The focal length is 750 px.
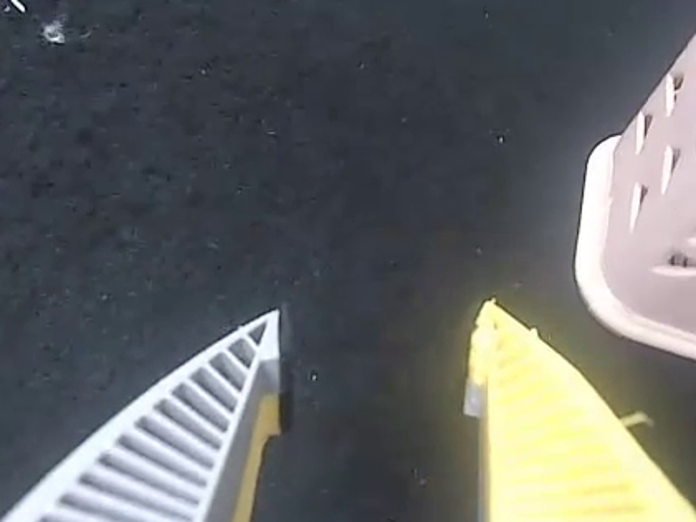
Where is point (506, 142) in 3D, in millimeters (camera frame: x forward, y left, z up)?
(229, -49, 36)

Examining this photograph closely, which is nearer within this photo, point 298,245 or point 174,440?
point 174,440

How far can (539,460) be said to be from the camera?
0.323 feet

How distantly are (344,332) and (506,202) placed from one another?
0.065m

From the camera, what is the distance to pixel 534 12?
25.8 centimetres

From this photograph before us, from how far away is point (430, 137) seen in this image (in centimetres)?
22.5

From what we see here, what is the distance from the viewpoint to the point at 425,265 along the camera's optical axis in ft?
0.672

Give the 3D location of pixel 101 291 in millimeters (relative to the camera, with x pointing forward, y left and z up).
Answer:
(186, 60, -7)

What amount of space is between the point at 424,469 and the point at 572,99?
0.131 meters

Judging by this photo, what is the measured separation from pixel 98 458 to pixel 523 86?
0.188 metres

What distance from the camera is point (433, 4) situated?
0.251m

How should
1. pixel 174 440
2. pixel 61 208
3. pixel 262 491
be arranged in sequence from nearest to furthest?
pixel 174 440 → pixel 262 491 → pixel 61 208

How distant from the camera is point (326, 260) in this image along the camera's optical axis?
0.658ft

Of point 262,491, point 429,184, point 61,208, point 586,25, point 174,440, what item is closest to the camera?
point 174,440

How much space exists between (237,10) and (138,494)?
0.178m

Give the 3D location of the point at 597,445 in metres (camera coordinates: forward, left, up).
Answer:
(0.098, -0.032, -0.024)

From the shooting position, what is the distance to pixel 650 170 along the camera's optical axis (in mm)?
186

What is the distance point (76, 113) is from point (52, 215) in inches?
1.28

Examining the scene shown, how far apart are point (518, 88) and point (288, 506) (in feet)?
0.483

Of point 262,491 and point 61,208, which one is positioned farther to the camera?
point 61,208

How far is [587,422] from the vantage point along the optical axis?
0.102 m

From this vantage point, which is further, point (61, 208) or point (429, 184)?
point (429, 184)

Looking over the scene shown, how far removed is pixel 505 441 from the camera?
103mm
